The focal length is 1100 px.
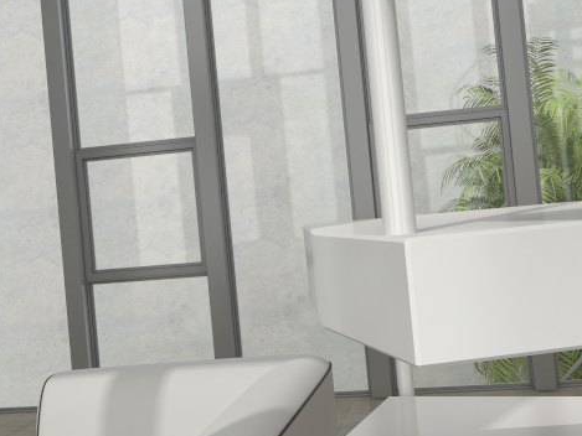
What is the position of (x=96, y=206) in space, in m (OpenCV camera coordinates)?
(-1.22, -0.07, 6.82)

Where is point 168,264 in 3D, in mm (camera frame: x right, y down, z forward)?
(-757, 286, 6757)

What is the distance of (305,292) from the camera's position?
6632 mm

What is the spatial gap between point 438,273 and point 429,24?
20.0 ft

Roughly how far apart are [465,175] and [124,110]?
6.92ft

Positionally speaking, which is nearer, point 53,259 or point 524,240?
point 524,240

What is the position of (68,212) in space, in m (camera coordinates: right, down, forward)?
(-1.37, -0.03, 6.73)

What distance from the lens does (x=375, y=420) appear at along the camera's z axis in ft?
3.54

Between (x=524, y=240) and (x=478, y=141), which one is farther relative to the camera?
(x=478, y=141)

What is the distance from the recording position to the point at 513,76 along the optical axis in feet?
20.6

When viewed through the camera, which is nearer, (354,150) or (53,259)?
(354,150)

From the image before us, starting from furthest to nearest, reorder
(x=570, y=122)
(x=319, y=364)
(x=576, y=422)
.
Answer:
(x=570, y=122) → (x=319, y=364) → (x=576, y=422)

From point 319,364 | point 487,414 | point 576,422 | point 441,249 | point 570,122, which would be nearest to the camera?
point 441,249

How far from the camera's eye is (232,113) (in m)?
6.66

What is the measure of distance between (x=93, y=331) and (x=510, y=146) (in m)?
2.77

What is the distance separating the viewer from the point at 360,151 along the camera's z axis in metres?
6.44

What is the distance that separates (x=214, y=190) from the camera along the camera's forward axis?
6.58m

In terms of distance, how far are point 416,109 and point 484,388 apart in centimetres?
166

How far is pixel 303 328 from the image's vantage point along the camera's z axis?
6643mm

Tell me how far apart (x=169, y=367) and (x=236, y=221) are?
3.19 m

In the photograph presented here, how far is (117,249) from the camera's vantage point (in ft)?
22.3

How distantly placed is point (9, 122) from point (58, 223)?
2.39 feet

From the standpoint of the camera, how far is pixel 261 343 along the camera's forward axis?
263 inches
